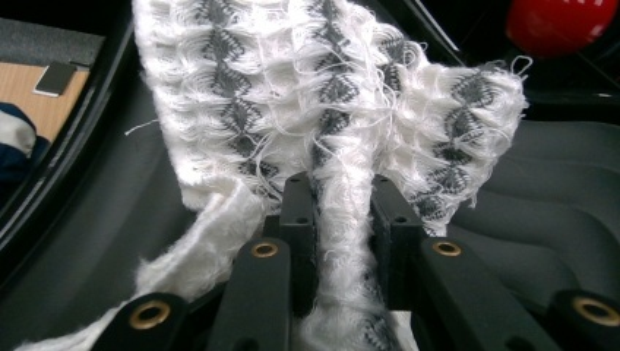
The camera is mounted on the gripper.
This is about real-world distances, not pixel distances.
pixel (x=325, y=35) / pixel (x=18, y=161) distance:
7 inches
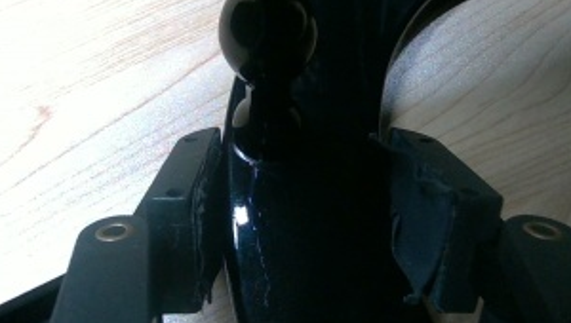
the tray at pixel (x=301, y=261) / pixel (x=40, y=120) distance:
4 inches
